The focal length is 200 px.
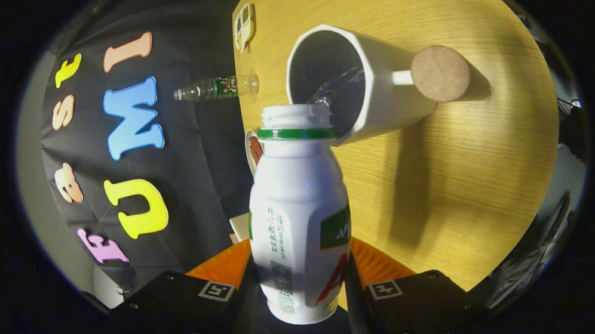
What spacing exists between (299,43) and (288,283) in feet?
0.63

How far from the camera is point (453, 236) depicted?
185 mm

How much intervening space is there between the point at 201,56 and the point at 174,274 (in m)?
0.91

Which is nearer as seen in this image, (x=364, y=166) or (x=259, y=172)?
(x=259, y=172)

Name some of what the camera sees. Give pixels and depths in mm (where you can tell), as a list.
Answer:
- small clear bottle (217, 87)
- wooden table (454, 188): 178 mm
- small card (243, 27): 433 mm
- white bottle (298, 225): 82 mm
- white cup (361, 85)
- round cork coaster (440, 73): 55 mm

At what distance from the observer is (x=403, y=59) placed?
0.10 m

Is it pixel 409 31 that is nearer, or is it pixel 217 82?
pixel 409 31

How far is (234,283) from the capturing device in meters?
0.08

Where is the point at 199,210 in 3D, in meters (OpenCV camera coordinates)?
(-0.425, 0.221, 0.758)

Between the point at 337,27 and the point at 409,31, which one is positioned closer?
the point at 337,27

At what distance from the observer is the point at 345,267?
4.05 inches

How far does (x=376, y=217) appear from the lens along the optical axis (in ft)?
1.00

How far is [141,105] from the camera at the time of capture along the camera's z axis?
0.59 meters

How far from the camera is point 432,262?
0.712 ft

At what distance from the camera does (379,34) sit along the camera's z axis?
169 mm

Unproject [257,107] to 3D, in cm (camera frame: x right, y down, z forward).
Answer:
(-12.4, -20.6, 56.2)

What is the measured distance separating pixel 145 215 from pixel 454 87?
3.241 ft

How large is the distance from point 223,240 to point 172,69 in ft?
3.00
